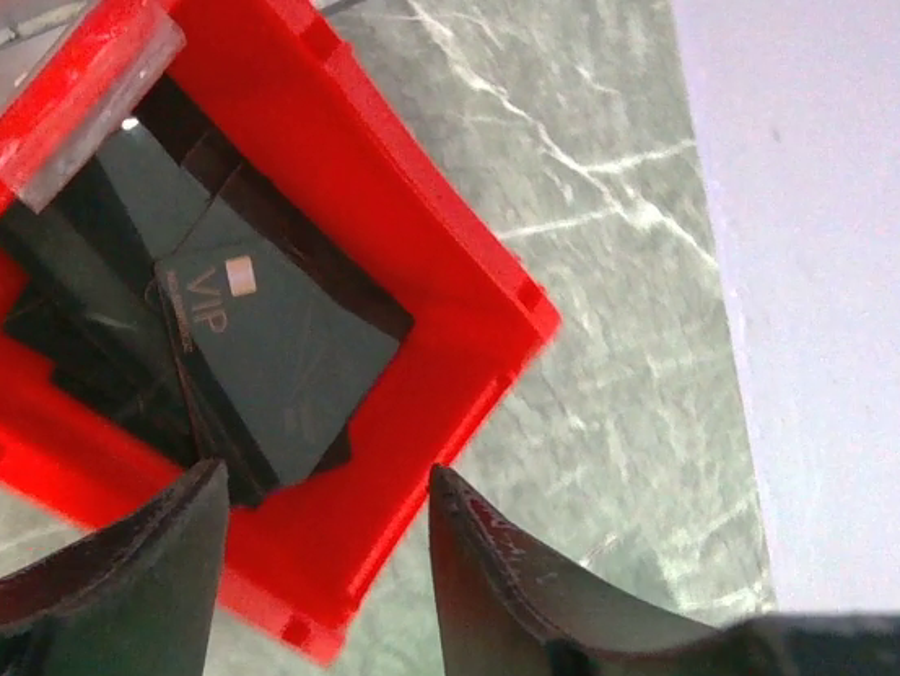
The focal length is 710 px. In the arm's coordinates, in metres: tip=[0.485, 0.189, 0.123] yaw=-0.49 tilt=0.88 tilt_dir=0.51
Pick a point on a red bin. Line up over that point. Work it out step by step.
Red bin: at (433, 245)
Where the gripper would land: (181, 405)
Error right in the image: about 0.053 m
Error up in the image: about 0.050 m
Image right, in the arm's axes = (cos(yaw), sin(yaw)) = (cos(-0.49), sin(-0.49)) = (0.882, -0.471)
Image up, in the arm's axes = (-sin(yaw), cos(yaw)) = (0.471, 0.882)
Move = error right * image right + error up * image up = 0.053 * (0.882, -0.471) + 0.050 * (0.471, 0.882) = (0.070, 0.019) m
Target = tip + move = (0.485, 0.189) + (0.070, 0.019) = (0.555, 0.208) m
Distance to move = sqrt(0.070^2 + 0.019^2) = 0.073 m
Lined up already (within 0.02 m)? 0.073 >= 0.02, so no
